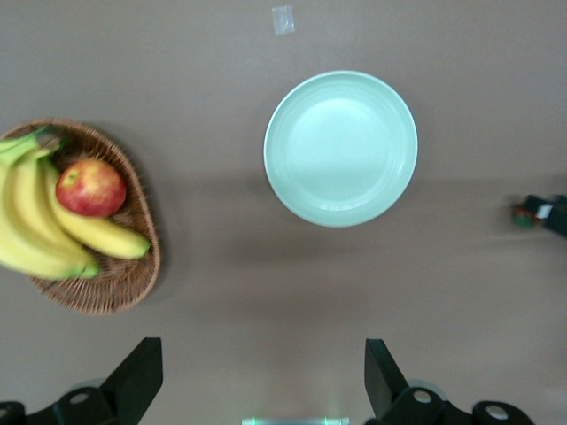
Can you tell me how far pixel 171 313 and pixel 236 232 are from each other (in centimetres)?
17.6

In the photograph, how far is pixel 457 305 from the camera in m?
0.54

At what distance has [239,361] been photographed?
0.57 m

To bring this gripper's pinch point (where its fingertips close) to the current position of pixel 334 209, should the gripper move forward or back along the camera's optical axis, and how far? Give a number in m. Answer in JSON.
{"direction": "forward", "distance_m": 0.311}

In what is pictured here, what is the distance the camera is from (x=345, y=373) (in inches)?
22.63

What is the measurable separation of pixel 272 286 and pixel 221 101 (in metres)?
0.28

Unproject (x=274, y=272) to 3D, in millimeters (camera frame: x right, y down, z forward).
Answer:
(-18, 84, 518)

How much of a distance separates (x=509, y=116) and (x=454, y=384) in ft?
1.45

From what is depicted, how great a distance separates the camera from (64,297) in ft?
1.66

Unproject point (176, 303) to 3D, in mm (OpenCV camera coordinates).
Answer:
(-171, 136, 534)

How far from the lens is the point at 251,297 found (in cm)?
53.0

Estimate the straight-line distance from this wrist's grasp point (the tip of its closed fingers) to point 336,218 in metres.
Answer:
0.32

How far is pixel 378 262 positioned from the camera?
513 millimetres

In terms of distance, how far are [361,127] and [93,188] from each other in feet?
1.13

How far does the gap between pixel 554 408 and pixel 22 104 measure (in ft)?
3.13

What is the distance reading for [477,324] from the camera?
1.791 feet

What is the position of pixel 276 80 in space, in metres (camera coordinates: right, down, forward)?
(-0.012, -0.173, 0.436)

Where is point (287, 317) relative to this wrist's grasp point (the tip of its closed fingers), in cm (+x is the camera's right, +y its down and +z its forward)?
(1.2, 9.7, 37.7)

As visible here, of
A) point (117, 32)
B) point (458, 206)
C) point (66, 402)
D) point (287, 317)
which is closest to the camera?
point (66, 402)

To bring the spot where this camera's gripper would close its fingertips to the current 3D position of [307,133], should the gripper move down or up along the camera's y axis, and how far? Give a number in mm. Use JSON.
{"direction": "up", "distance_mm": 172}

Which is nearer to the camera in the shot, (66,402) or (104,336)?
(66,402)

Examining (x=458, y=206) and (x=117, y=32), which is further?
(x=458, y=206)

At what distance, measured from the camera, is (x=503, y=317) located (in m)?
0.54

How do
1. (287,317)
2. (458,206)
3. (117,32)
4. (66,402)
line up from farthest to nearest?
(287,317), (458,206), (117,32), (66,402)

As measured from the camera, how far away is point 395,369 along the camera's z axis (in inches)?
4.83

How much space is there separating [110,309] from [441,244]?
50.1 cm

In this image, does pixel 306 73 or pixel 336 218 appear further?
pixel 336 218
